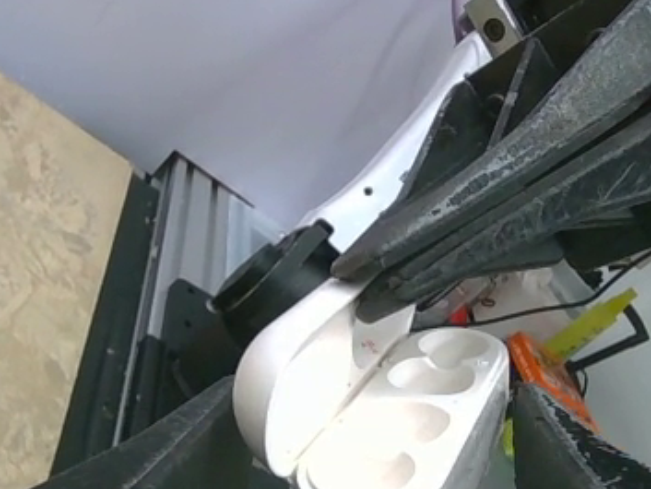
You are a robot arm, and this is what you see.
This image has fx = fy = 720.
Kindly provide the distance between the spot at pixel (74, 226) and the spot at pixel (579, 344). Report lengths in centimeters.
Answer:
About 68.9 centimeters, straight-line.
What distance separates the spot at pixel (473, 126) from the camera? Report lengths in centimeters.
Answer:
17.4 centimeters or so.
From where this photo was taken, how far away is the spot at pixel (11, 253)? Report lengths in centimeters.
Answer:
About 49.0 centimeters from the camera.
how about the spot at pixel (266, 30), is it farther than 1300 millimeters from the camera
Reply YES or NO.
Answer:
NO
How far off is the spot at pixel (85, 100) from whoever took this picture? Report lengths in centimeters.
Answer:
Roughly 69.1 centimeters.
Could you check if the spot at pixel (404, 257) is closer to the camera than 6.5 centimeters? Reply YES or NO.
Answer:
NO
